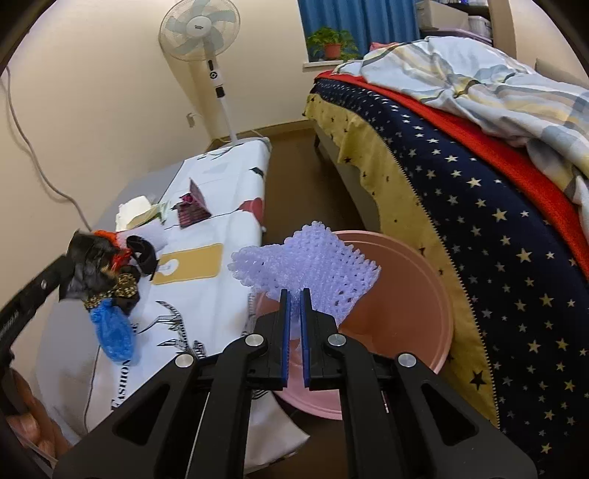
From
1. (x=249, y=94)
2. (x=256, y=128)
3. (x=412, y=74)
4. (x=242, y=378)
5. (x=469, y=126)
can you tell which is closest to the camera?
(x=242, y=378)

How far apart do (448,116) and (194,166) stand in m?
0.577

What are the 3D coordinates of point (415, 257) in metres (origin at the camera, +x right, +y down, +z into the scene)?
(0.167, 0.021, 0.281)

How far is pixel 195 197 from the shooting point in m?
0.343

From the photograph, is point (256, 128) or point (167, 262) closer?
point (167, 262)

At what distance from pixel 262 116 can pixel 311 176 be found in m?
0.723

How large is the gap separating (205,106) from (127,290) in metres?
1.521

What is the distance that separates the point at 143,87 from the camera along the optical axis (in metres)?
0.639

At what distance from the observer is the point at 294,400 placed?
0.182 meters

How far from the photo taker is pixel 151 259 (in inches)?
11.21

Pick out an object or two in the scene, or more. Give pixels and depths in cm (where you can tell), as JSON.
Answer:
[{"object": "lilac foam net", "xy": [311, 266]}, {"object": "blue bag", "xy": [115, 328], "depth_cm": 18.0}, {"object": "pink basin", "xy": [411, 295], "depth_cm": 29.7}, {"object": "bed", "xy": [478, 191], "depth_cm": 14.9}, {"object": "low table", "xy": [221, 235], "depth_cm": 32.0}, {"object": "standing fan", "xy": [200, 34]}]

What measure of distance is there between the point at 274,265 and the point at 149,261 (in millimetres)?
226

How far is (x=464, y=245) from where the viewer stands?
18.6 centimetres

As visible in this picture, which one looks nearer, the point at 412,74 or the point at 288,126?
the point at 412,74

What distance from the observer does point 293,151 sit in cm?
130.2

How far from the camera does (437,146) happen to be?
0.199 meters

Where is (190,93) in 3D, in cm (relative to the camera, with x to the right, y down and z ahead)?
(-67.3, -96.7, 112.2)

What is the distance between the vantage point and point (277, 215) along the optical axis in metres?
0.899
